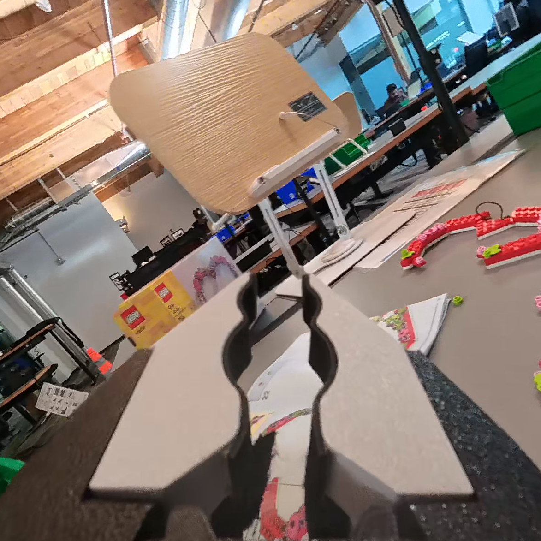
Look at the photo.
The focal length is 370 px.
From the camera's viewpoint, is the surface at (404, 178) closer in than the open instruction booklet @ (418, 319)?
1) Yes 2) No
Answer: 2)
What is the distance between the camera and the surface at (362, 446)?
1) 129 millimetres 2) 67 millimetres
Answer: 2)
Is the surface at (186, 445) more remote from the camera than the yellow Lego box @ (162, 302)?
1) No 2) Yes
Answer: 1)
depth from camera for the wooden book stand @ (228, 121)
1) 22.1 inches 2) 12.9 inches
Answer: 1)
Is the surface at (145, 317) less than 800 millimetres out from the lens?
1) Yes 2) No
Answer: 1)
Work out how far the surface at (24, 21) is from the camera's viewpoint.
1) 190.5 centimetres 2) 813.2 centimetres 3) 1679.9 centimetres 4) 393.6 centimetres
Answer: 4)
